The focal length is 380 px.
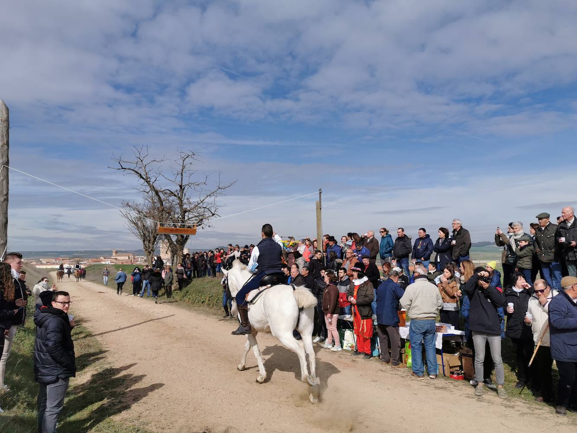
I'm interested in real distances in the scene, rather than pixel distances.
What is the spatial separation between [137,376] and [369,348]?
5.82 metres

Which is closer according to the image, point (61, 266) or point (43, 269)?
point (61, 266)

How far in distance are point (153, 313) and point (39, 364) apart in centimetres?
1354

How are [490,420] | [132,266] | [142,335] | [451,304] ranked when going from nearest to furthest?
[490,420], [451,304], [142,335], [132,266]

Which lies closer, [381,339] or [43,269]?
[381,339]

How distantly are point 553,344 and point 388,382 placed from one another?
3249 mm

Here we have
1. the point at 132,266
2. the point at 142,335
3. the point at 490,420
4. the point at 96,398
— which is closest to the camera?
the point at 490,420

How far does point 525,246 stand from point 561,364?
4962 millimetres

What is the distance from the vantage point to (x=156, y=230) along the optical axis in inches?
1284

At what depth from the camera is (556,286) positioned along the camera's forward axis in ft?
33.3

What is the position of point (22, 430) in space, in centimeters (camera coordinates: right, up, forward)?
(-398, -320, 569)

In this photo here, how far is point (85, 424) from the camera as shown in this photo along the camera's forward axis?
639 centimetres

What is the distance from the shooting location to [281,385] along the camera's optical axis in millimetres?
8090

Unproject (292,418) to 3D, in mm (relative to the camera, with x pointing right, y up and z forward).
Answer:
(74, -3445, 6468)

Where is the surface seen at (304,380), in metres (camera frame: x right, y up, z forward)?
(0.30, -3.03, 7.00)

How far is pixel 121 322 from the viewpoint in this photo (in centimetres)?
1641

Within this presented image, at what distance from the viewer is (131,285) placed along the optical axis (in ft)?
115

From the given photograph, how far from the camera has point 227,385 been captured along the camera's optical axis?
8127 mm

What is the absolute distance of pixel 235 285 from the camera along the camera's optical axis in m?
9.00

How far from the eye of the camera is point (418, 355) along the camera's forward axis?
27.8 ft

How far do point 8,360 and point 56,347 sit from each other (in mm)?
4870

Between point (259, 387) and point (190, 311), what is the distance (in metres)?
11.8
